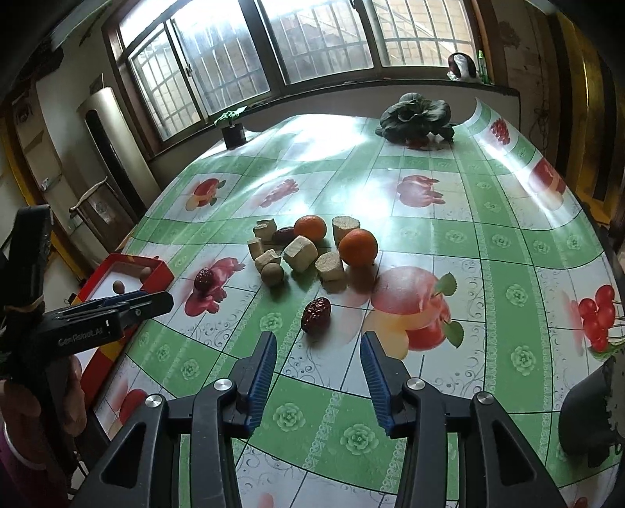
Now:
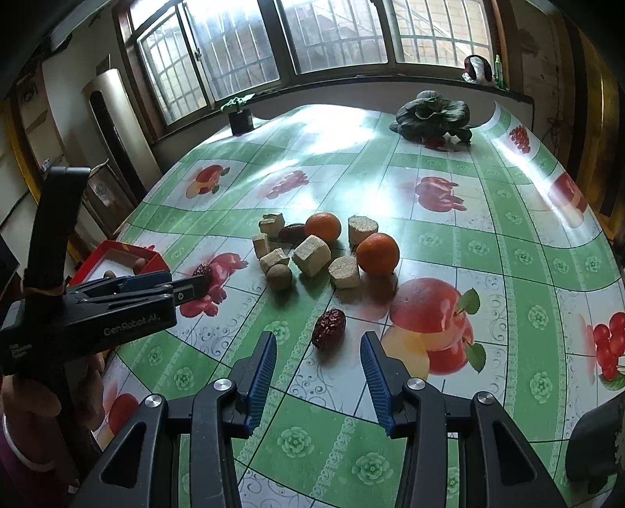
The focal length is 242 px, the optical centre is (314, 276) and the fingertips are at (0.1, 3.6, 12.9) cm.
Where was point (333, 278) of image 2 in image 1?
[319, 271]
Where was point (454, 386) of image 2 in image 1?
[433, 361]
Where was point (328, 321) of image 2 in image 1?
[314, 307]
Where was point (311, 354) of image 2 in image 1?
[302, 338]
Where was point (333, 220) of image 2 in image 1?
[318, 221]
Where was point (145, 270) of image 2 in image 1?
[152, 277]
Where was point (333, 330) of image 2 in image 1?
[319, 314]
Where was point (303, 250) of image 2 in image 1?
[292, 249]
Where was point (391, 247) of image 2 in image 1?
[369, 240]
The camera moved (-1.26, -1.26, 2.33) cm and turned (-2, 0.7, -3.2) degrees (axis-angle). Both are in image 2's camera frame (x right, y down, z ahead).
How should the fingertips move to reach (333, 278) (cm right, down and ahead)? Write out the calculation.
Match in image 1: (319, 271)
Lens distortion: small
Without the rotation = (319, 271) rotated by (2, -0.7, 3.2) degrees = (317, 263)
Shift in x = 317 - 333 = -16 px
Pixels from centre = 317 - 314 = 3 px
Depth = (focal length * move right - pixels from centre * move ahead) / shift = (242 * (-1.26) - 3 * 2.33) / (-16) = (-304.92 - 6.99) / (-16) = -311.91 / (-16) = 19.5 cm
Right of the camera = (x - centre x) * depth / focal length = (333 - 314) * 19.5 / 242 = 1.5 cm
Down from the camera = (y - centre y) * depth / focal length = (278 - 276) * 19.5 / 242 = 0.2 cm
From the fingertips = (right, down, depth) - fingertips = (1.5, 0.2, 19.5) - (0.1, 3.6, 12.9) = (1.4, -3.4, 6.6) cm
Between the fingers? no
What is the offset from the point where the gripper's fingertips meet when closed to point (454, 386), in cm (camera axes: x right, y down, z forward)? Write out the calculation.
Match in image 1: (433, 361)
Lens distortion: too large to triangulate
Depth by eye ≈ 12.2 cm
Right of the camera ≈ 8.8 cm
Down from the camera ≈ 6.9 cm
From the fingertips = (right, down, depth) - fingertips = (8.8, 6.9, 12.2) - (0.1, 3.6, 12.9) = (8.7, 3.3, -0.7) cm
Between the fingers? no
